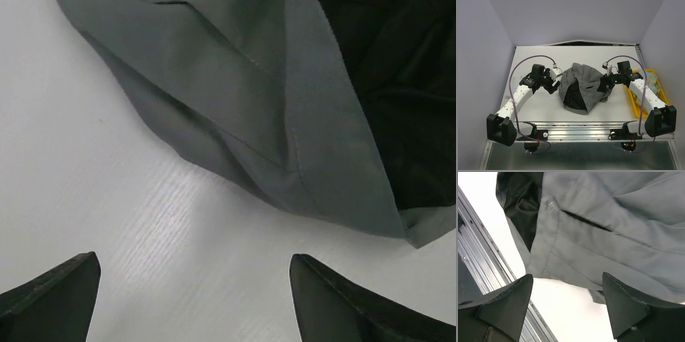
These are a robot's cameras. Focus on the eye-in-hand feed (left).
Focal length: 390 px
Distance from the fingertips to the skirt located at (x=216, y=73): 13.7 centimetres.
